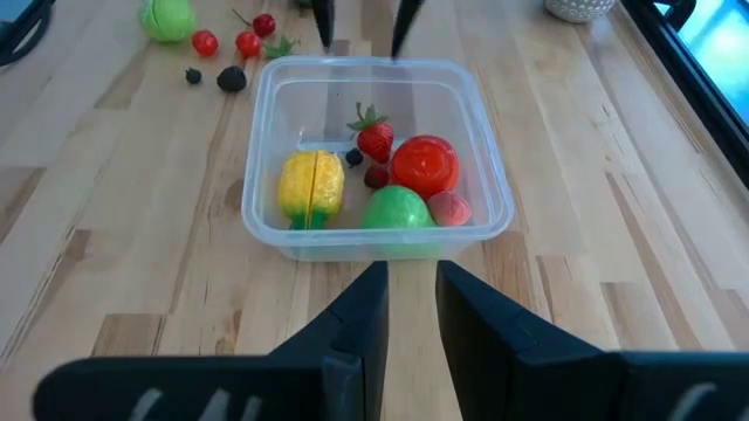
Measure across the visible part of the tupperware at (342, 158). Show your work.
Real span ≈ 16.6 cm
Edge pixels: (248, 158), (500, 158)
Apparent span = 500 - 248 = 252 px
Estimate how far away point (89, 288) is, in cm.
24.6
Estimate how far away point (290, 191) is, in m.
0.265
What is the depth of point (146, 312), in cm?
24.1
